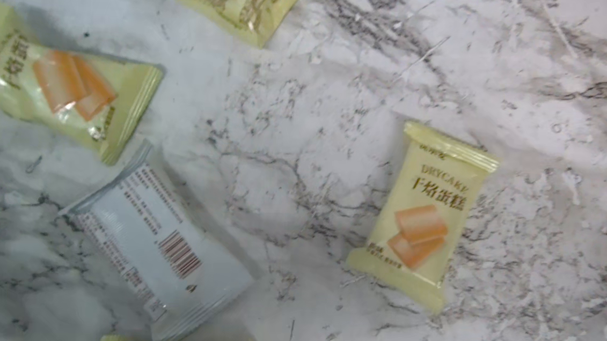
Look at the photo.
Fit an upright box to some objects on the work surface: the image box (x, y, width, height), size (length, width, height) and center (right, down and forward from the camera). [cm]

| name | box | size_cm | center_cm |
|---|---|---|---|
| yellow snack packet | [347, 121, 152, 193] | [8.1, 5.1, 1.6] | [6.3, 2.3, 18.4] |

